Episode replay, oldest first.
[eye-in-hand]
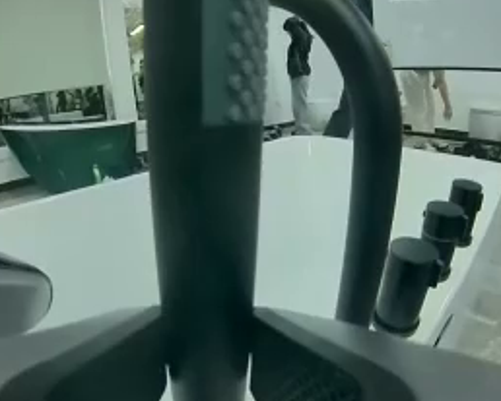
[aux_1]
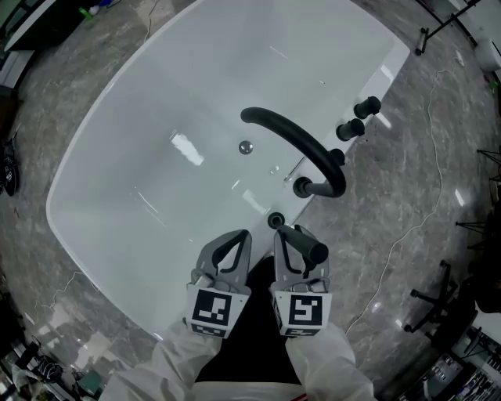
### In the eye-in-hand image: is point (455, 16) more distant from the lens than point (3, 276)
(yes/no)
Yes.

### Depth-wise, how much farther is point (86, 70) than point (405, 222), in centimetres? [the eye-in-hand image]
The additional distance from the camera to point (86, 70), beyond point (405, 222), is 184 centimetres.

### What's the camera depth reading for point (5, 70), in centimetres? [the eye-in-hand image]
Measured from the camera, point (5, 70) is 213 centimetres away.

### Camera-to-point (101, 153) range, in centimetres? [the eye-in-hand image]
Point (101, 153) has a depth from the camera of 231 centimetres.

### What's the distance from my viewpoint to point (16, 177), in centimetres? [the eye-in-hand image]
The image puts point (16, 177) at a depth of 239 centimetres.

